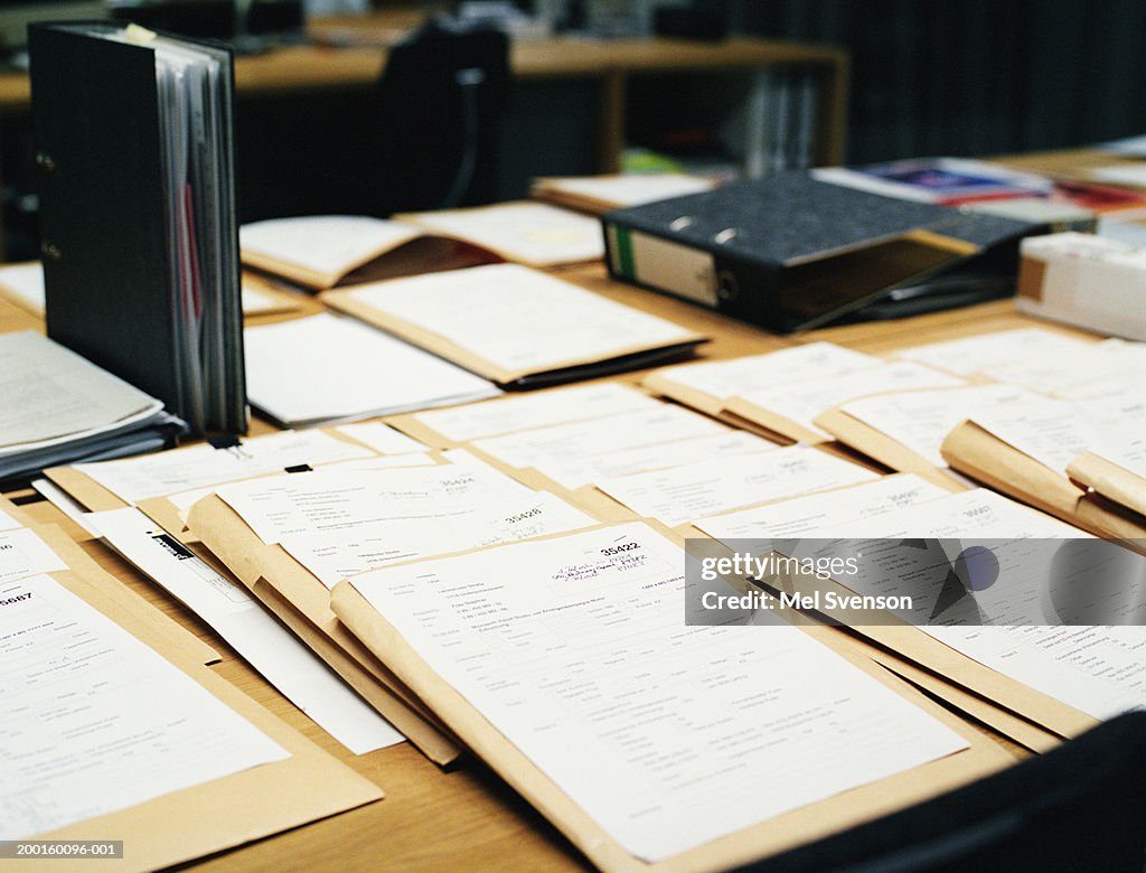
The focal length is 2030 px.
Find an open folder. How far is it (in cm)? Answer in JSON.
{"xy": [142, 212], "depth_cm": 149.1}
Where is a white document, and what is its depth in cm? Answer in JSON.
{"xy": [648, 688], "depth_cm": 114.5}
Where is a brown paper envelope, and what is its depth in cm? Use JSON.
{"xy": [473, 358], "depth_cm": 167.5}
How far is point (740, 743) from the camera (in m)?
1.111
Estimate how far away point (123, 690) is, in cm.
116.0
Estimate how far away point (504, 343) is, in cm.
170.9
